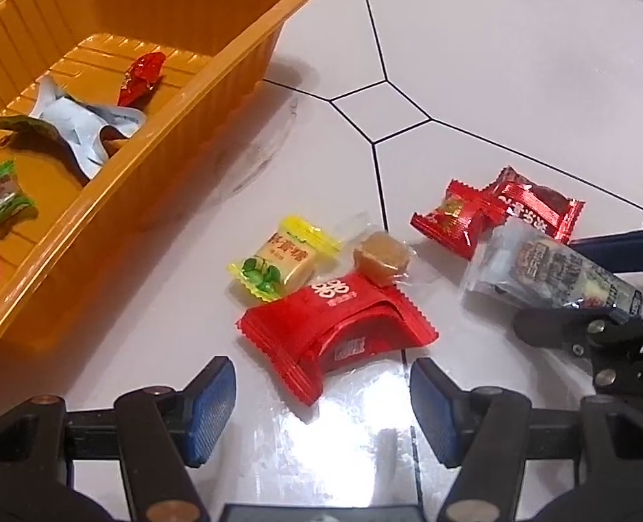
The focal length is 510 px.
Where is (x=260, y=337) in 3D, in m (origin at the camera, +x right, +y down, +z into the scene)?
(-0.024, 0.030, 0.199)

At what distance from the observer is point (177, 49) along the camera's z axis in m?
0.328

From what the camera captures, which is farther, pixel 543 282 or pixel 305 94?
pixel 305 94

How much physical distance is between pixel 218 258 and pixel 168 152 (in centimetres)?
5.5

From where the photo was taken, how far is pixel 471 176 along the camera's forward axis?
0.272m

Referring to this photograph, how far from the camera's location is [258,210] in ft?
0.832

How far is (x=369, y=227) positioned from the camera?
0.818 feet

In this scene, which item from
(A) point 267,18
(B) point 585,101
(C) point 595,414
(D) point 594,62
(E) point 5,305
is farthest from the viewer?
(D) point 594,62

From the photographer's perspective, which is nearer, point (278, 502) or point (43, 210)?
point (278, 502)

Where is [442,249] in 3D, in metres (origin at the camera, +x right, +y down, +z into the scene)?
(0.059, -0.006, 0.244)

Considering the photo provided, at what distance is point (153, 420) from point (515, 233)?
0.184 meters

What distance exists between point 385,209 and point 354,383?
3.70 inches

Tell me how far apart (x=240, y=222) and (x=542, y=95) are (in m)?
0.228

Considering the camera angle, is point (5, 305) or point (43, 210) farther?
point (43, 210)

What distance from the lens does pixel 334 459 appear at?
188 millimetres

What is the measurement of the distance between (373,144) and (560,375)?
160 millimetres

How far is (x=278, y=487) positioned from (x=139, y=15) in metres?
0.320

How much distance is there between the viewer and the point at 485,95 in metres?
0.316

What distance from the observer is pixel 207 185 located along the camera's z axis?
10.32 inches

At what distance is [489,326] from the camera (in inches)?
8.70

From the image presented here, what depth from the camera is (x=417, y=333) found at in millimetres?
202

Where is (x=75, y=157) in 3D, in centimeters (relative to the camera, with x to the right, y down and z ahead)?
(-12.9, -5.3, 24.1)

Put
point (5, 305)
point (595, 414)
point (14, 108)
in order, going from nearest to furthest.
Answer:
point (595, 414) < point (5, 305) < point (14, 108)
